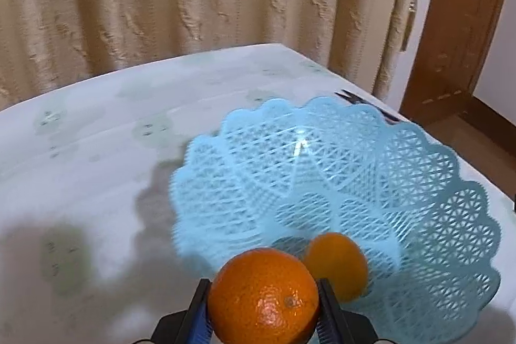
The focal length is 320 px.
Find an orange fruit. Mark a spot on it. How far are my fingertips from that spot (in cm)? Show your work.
Where the fingertips would meet: pixel (263, 288), depth ≈ 13.1 cm
Orange fruit: pixel (262, 302), depth ≈ 9.5 cm
Ahead = object depth − fingertip depth = 9.5 − 13.1 = -3.6 cm
Right of the fingertips ≈ 0.0 cm
Down from the fingertips ≈ -0.5 cm
Total distance = √(ahead² + right² + down²) = √((-3.6)² + 0.0² + (-0.5)²) = 3.6 cm
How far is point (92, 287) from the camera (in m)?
0.193
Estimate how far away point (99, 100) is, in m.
0.352
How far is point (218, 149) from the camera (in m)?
0.229
